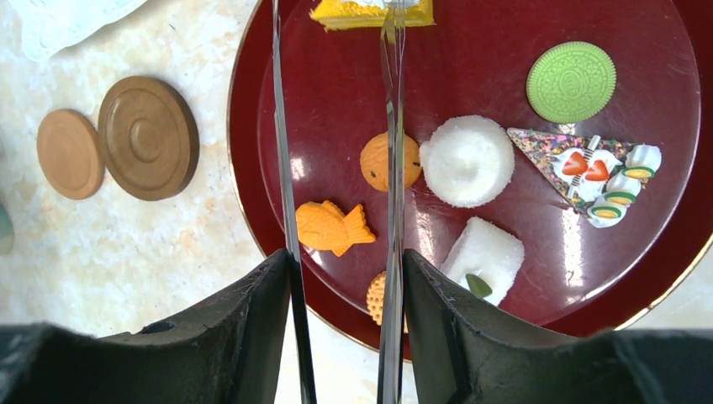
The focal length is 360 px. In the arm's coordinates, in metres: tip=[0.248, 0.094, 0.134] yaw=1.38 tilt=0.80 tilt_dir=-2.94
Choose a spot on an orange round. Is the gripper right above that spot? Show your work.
Orange round: at (375, 151)
Where the gripper would land: (409, 211)
Offset right in the image ≈ -0.023 m
Offset up in the image ≈ 0.041 m
Image right, in the arm's axes = (cos(yaw), sin(yaw)) = (cos(1.38), sin(1.38)) = (0.190, 0.982)
Image up, in the arm's axes = (-sin(yaw), cos(yaw)) = (-0.982, 0.190)
Move = offset right × image right + offset up × image up = -0.023 × (0.190, 0.982) + 0.041 × (-0.982, 0.190) = (-0.045, -0.015) m
New position = tip + move = (0.248, 0.094) + (-0.045, -0.015) = (0.203, 0.079) m
Distance to move = √((-0.045)² + (-0.015)²) = 0.047 m
Lined up (within 0.02 m)? 0.047 ≥ 0.02, so no
